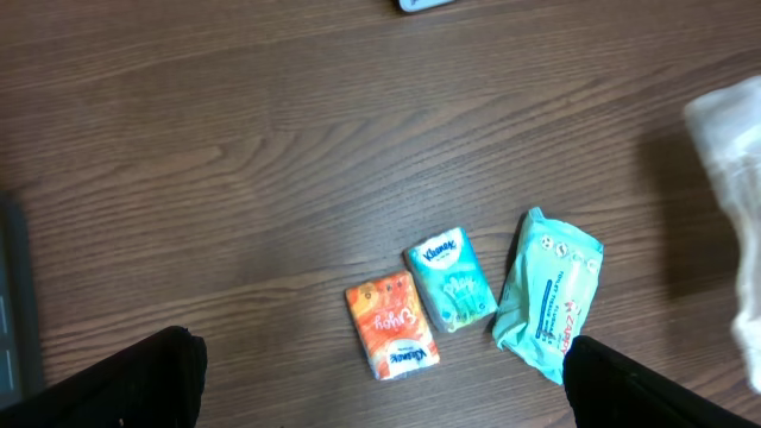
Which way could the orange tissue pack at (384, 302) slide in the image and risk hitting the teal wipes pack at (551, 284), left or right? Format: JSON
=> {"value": "right"}
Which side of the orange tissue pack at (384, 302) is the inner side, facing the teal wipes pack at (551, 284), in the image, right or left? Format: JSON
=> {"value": "right"}
